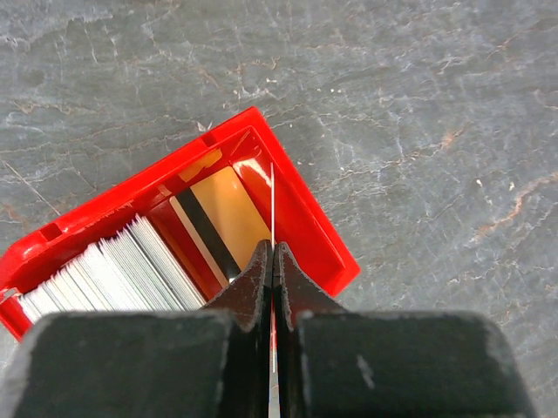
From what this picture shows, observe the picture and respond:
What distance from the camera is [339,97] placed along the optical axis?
1.021ft

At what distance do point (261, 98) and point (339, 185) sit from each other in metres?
0.100

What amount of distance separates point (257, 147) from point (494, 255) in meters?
0.288

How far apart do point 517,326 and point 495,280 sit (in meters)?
0.055

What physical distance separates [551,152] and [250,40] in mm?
371

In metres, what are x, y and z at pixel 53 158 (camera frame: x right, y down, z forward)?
(-0.153, -0.035, 0.232)

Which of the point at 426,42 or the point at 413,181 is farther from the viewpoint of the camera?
the point at 426,42

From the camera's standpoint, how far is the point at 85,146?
9.41 inches

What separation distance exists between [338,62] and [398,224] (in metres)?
0.161

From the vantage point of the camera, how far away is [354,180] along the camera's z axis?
307 mm

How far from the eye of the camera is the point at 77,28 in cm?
24.6

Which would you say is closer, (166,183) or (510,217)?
(166,183)

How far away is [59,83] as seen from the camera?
238 millimetres

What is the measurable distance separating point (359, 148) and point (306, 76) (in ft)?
0.264

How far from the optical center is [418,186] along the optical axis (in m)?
0.329

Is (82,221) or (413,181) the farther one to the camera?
(413,181)

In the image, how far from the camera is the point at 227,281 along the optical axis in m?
0.256

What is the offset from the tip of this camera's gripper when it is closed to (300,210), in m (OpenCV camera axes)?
(0.016, -0.018, 0.061)

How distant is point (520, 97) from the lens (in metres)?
0.392

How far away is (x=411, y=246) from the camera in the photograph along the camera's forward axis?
319 millimetres

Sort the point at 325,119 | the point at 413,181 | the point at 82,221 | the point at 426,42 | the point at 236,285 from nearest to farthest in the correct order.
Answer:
the point at 236,285, the point at 82,221, the point at 325,119, the point at 413,181, the point at 426,42

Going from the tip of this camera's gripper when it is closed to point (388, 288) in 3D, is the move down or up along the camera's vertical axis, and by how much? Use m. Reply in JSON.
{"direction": "down", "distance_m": 0.053}

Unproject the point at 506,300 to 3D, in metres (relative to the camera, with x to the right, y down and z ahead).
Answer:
(0.238, 0.093, 0.351)

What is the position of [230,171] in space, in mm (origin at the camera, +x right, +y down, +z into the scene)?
(-36, -30, 266)

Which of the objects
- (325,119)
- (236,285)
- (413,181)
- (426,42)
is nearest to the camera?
(236,285)

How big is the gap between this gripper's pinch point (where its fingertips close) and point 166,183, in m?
0.079

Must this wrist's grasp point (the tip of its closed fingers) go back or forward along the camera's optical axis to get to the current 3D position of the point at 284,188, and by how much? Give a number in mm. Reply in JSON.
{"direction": "forward", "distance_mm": 60}
